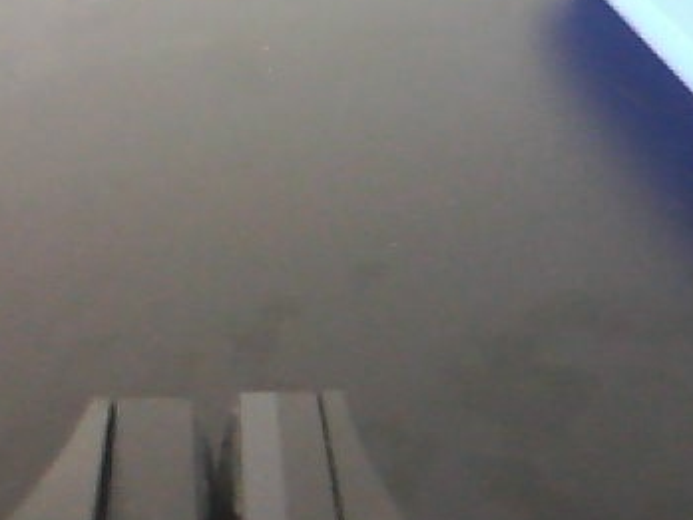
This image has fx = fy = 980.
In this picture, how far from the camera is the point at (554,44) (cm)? 44.4
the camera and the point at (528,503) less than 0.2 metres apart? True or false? False
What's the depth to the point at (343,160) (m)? 0.387
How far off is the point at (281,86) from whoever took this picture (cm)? 43.7
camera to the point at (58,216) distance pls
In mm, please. 369
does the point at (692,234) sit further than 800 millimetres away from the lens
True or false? False
